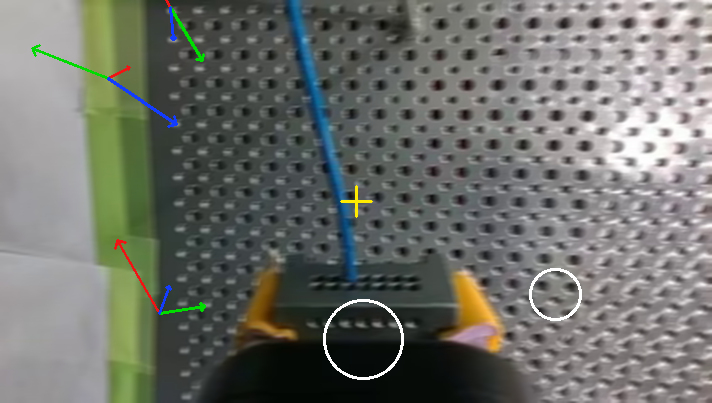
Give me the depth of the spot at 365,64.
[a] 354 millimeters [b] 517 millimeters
a
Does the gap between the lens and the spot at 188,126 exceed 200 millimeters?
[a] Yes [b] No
a
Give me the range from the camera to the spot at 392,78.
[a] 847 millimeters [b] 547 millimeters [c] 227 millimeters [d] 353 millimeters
d
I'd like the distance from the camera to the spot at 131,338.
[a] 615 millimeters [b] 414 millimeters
b
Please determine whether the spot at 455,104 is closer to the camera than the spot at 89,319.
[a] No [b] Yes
b
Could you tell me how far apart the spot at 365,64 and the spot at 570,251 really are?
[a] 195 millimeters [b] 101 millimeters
a
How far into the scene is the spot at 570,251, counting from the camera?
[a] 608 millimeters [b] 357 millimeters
b
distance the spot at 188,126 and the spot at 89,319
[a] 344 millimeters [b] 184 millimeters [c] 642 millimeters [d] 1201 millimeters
b
